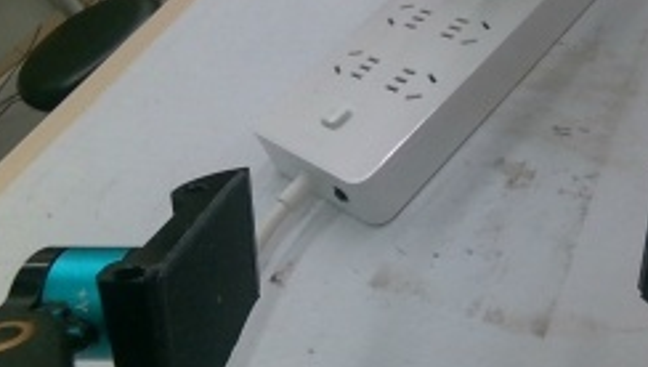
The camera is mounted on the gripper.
how about the strip at 447,51, is it farther than 12 centimetres from the camera
Return a boolean.
True
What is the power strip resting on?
The power strip is on a white, stained tabletop.
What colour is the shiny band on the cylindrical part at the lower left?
Teal blue
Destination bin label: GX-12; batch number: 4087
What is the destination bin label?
The destination bin label is GX-12.
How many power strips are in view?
One
